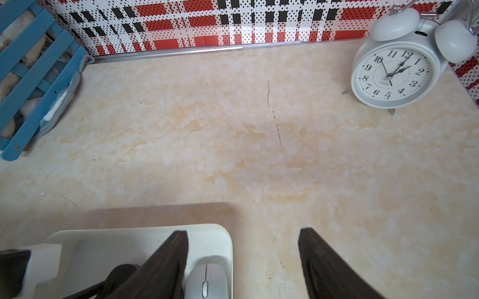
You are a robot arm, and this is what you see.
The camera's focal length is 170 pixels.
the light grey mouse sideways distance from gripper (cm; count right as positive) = -4.2
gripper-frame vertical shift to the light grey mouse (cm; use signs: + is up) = -15.0
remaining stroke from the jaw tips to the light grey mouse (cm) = 5.6
